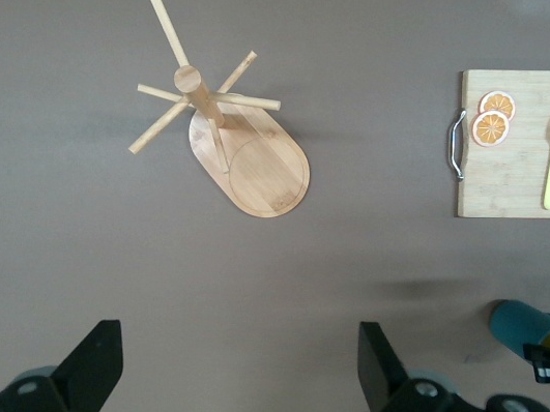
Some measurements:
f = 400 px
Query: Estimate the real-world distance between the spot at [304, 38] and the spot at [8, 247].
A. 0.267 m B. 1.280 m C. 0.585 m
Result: C. 0.585 m
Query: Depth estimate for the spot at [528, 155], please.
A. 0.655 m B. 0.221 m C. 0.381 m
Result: A. 0.655 m
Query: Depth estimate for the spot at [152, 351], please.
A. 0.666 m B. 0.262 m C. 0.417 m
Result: A. 0.666 m
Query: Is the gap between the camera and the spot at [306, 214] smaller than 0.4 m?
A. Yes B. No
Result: B. No
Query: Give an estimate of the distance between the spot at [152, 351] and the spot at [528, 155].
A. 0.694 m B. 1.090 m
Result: A. 0.694 m
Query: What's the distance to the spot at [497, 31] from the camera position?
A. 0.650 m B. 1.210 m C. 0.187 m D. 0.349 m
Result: A. 0.650 m
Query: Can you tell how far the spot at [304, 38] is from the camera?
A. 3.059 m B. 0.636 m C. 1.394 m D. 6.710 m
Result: B. 0.636 m
